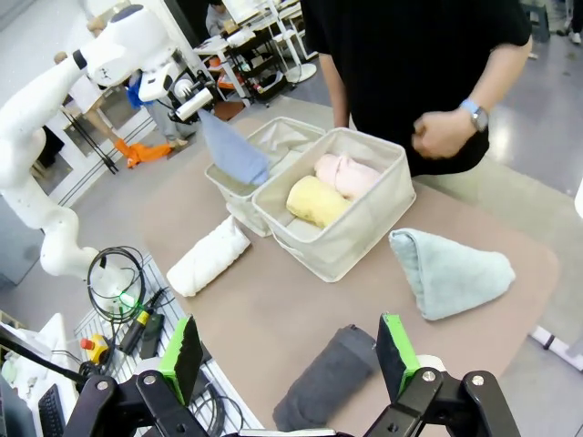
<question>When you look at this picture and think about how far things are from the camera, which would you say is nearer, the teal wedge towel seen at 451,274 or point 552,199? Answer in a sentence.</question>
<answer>Between the teal wedge towel seen at 451,274 and point 552,199, the one closer to the camera is the teal wedge towel seen at 451,274.</answer>
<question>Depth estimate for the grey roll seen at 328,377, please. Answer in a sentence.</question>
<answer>The z-distance from the camera to the grey roll seen at 328,377 is 46.7 cm.</answer>
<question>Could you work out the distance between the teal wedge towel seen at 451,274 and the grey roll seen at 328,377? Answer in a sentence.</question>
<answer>The estimated distance from the grey roll seen at 328,377 to the teal wedge towel seen at 451,274 is 24.2 cm.</answer>
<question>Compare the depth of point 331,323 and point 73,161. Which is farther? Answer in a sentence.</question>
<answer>Comparing point 73,161 and point 331,323, the more distant object is point 73,161.</answer>
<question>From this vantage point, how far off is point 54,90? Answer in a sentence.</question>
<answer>Judging by eye, point 54,90 is 52.6 cm from the camera.</answer>
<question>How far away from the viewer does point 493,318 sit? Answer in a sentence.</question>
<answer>Looking through the camera, point 493,318 is about 48.1 cm away.</answer>
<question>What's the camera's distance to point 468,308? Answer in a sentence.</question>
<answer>Point 468,308 is at a depth of 49.8 cm.</answer>
